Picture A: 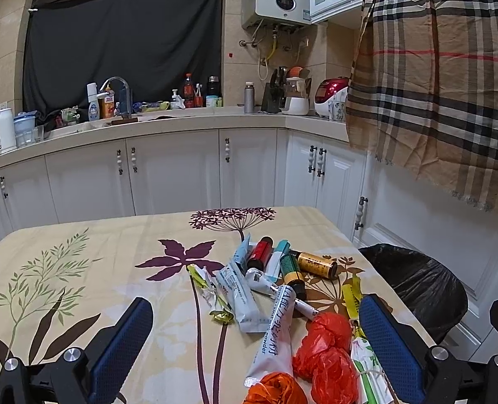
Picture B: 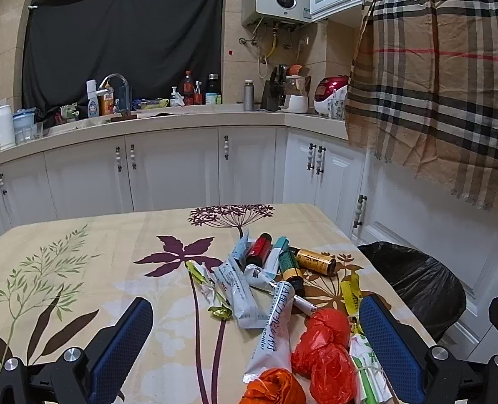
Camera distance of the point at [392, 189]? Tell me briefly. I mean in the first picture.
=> 26.4 in from the camera.
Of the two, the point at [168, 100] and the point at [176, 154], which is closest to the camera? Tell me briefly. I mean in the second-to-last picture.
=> The point at [176, 154], it seems.
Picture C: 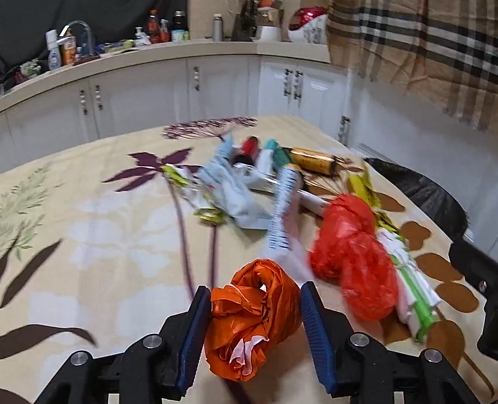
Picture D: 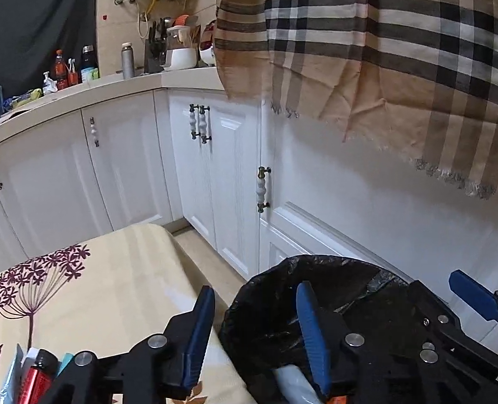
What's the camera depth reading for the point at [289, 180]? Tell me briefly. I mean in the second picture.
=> Its depth is about 51.7 in.
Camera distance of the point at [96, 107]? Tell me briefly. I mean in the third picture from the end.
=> It's 55.4 in away.
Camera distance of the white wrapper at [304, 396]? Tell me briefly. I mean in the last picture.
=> It's about 9.8 in away.
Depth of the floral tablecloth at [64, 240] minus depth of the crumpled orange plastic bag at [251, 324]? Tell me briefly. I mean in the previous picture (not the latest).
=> The floral tablecloth at [64, 240] is 3.8 in farther back.
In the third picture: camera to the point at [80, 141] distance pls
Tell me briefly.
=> Roughly 37.6 in.
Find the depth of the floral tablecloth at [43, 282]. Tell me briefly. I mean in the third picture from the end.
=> Approximately 10.8 in.
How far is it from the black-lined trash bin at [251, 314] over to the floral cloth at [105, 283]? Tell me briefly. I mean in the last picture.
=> Looks like 7.3 in.
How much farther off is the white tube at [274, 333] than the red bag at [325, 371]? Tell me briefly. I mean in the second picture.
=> Around 2.1 in, I think.
